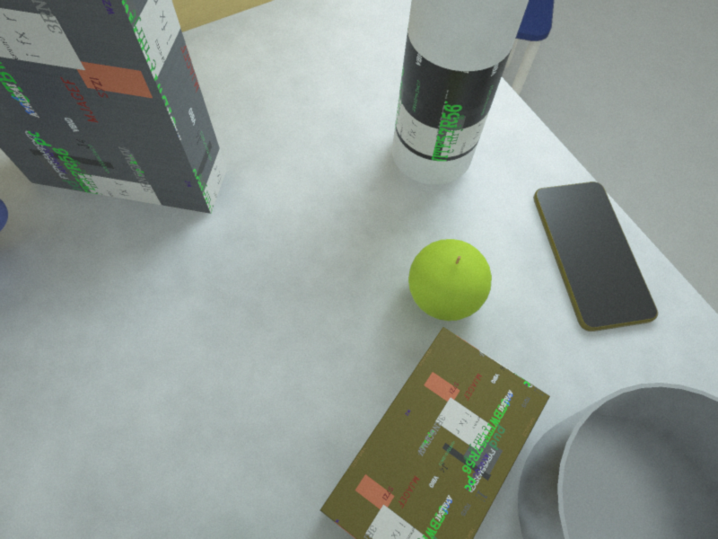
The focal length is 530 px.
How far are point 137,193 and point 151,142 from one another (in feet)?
0.324

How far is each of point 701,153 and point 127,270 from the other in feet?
6.225

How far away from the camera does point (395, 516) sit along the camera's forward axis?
0.365m

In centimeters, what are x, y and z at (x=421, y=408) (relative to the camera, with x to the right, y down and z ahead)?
(4.7, 10.5, 39.8)

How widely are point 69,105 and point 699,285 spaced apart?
5.509 ft

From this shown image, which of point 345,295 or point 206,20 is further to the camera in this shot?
point 206,20

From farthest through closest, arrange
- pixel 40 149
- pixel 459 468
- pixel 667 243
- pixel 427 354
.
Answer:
pixel 667 243, pixel 40 149, pixel 427 354, pixel 459 468

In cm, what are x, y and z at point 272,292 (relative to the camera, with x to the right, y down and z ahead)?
(-8.2, 2.2, 49.9)

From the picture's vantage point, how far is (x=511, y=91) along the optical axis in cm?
61.9

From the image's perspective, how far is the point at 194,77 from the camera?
43.8 cm

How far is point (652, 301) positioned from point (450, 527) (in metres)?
0.292

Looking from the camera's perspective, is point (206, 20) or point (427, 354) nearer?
point (427, 354)

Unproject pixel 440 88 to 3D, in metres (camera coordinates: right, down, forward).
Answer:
(0.068, -0.150, 0.439)

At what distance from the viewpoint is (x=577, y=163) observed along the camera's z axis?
57.5 centimetres

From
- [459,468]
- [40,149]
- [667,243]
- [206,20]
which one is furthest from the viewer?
[667,243]

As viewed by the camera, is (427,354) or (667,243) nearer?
(427,354)

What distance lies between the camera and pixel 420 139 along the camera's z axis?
50.3 centimetres

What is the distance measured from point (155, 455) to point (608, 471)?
372mm

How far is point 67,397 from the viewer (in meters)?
0.451

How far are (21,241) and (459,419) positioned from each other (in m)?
0.445

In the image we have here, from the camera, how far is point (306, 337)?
18.93 inches

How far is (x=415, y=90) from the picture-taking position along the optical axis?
0.459 metres

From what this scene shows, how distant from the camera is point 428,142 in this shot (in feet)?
1.642
